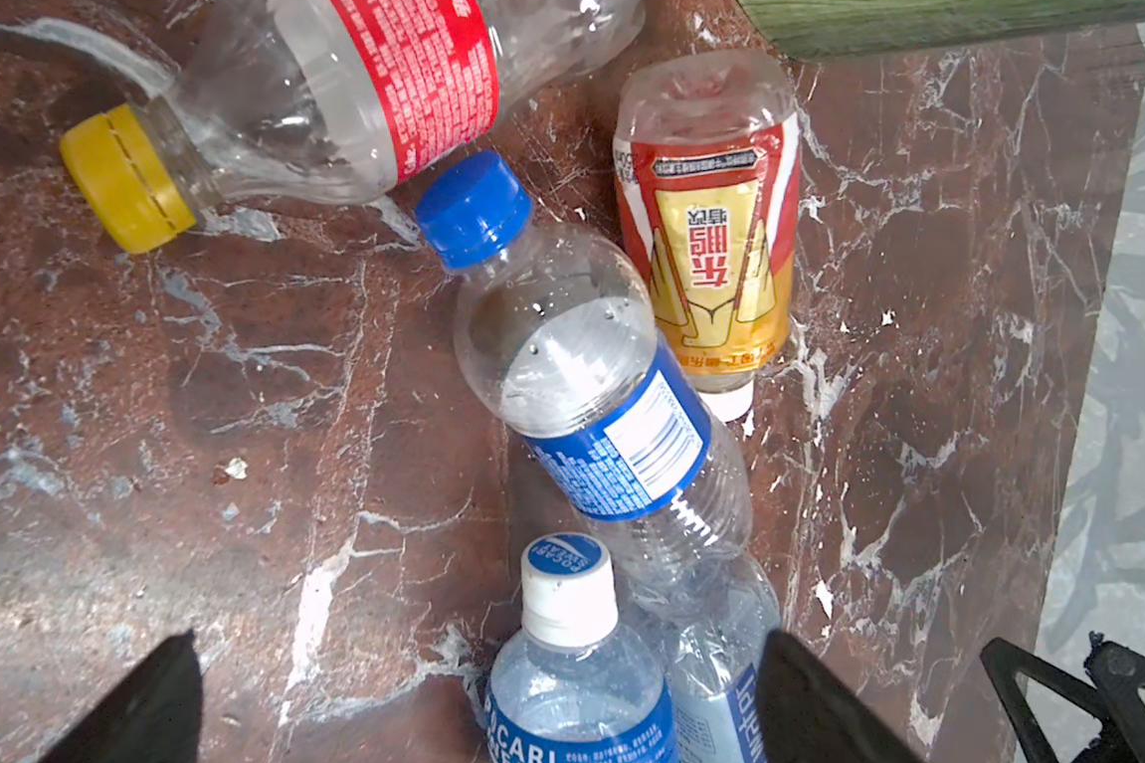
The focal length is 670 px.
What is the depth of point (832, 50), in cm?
30.8
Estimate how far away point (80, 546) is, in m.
0.171
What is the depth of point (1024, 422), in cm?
54.8
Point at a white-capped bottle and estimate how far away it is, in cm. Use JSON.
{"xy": [576, 703], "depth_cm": 20.8}
